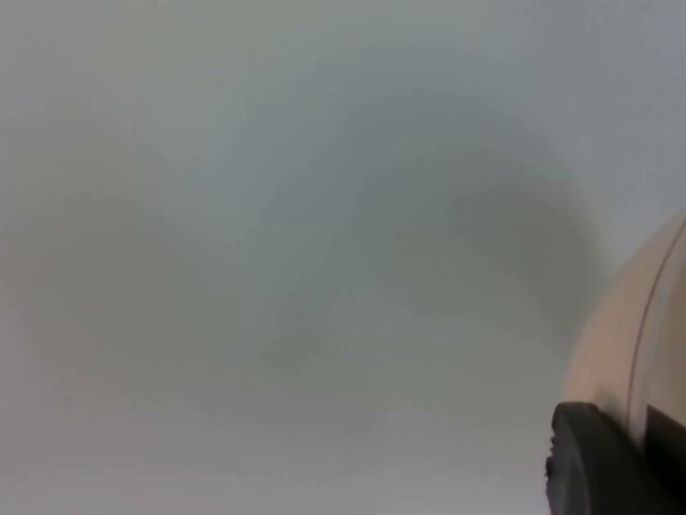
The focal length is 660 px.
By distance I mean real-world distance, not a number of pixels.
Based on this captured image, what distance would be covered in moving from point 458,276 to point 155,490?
0.143 m

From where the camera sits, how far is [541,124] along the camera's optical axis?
28.4 centimetres

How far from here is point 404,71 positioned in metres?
0.280

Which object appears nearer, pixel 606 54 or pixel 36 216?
pixel 36 216

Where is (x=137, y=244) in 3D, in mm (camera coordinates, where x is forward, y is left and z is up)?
(257, 82, 10)

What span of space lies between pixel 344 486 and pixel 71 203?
0.152 m

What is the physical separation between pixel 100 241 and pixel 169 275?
1.15 inches

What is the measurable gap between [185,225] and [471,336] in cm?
12.3

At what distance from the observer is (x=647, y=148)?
0.288 m

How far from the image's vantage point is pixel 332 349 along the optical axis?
258mm

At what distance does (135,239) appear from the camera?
0.257 m

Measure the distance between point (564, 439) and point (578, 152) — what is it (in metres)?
0.200

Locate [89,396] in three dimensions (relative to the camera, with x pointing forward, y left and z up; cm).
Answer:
(24.7, 9.6, -4.8)

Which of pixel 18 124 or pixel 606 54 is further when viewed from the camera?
pixel 606 54

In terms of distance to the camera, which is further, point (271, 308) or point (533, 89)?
point (533, 89)

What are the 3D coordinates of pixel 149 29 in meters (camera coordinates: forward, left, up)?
(0.270, 0.080, 0.097)

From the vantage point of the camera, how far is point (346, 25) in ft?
0.919

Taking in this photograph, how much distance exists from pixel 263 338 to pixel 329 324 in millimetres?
27

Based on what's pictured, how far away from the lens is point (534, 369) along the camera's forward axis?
26.9 cm

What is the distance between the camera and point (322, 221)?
0.267m

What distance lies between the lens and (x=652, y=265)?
0.389 ft
